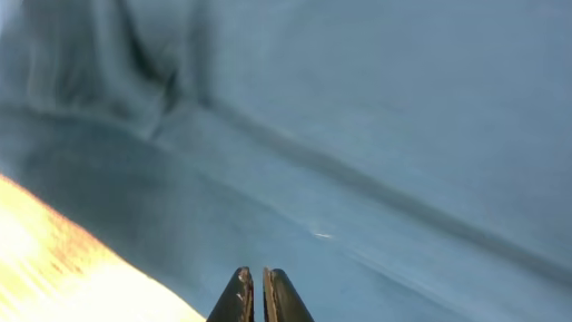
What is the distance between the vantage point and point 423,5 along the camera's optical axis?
0.688ft

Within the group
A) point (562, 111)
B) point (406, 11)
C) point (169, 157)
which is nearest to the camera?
point (562, 111)

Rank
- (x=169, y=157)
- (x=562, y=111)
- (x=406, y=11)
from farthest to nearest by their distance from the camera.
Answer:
1. (x=169, y=157)
2. (x=406, y=11)
3. (x=562, y=111)

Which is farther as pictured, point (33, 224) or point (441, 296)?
point (33, 224)

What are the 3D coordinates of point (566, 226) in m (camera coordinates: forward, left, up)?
(0.181, -0.135, -0.032)

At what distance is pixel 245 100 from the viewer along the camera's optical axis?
226 millimetres

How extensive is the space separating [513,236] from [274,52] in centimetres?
16.5

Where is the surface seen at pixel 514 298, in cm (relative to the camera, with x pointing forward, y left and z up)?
(18.2, -11.1, -6.6)

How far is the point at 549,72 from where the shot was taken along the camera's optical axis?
0.628 feet

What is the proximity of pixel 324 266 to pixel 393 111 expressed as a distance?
0.094m

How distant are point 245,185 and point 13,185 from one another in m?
0.183

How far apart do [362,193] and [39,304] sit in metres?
0.229

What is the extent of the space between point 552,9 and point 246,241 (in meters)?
0.208

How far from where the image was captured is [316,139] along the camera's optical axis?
21.3cm

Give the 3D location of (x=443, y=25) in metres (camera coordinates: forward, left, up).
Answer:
(0.206, -0.089, 0.077)

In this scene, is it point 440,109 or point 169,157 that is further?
point 169,157

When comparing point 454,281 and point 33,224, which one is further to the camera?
point 33,224

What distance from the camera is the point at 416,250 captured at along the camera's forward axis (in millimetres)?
193

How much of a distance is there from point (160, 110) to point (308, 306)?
0.154 metres

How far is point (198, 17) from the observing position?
242mm

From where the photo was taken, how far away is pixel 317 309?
0.200 meters

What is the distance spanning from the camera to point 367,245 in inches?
7.81

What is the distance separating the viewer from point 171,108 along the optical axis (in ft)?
0.775
